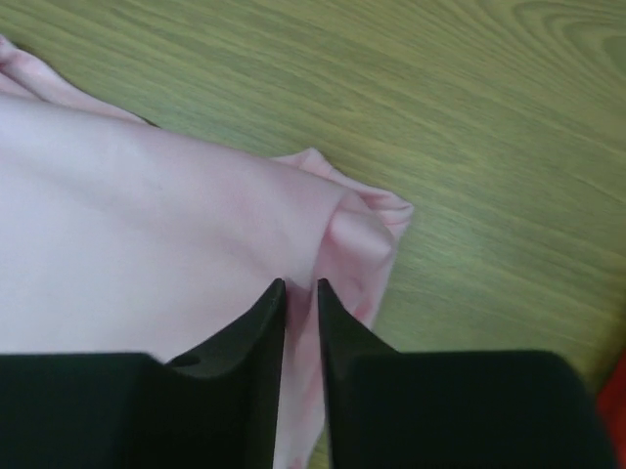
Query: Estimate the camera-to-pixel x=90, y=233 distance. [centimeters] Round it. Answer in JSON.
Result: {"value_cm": 20}
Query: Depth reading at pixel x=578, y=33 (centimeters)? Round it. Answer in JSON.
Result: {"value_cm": 19}
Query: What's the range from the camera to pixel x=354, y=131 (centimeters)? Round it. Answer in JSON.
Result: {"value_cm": 20}
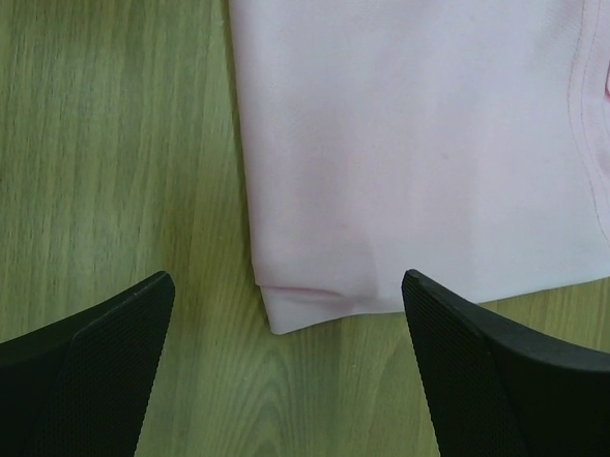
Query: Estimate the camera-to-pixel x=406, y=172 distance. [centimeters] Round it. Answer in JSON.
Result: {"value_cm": 18}
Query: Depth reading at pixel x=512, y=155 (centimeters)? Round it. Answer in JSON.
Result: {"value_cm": 19}
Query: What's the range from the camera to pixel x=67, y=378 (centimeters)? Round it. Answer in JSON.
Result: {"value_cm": 8}
